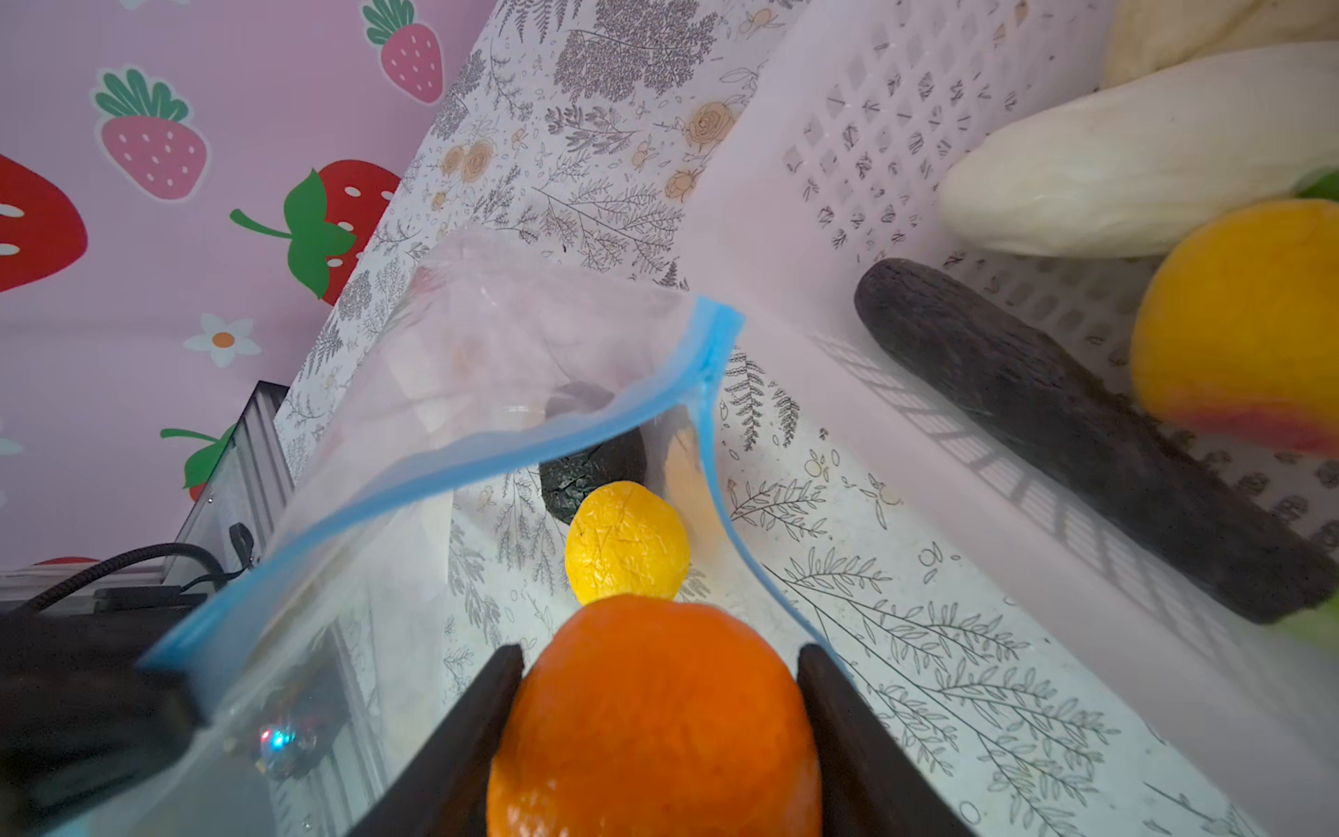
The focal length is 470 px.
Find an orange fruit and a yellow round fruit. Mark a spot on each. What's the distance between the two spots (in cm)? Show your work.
Orange fruit: at (657, 736), depth ≈ 6.7 cm
Yellow round fruit: at (630, 553), depth ≈ 18.8 cm
Gap in the image plane ≈ 1.6 cm
Depth gap = 18.8 - 6.7 = 12.1 cm
Distance = √(gap in the image plane² + depth gap²) = √(1.6² + 12.1²) = 12.2 cm
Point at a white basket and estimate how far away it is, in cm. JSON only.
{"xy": [890, 82], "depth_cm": 15.8}
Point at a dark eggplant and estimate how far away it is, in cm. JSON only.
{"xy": [997, 367], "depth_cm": 15.8}
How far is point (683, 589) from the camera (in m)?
0.243
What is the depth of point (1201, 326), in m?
0.125
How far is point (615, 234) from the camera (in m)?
0.320
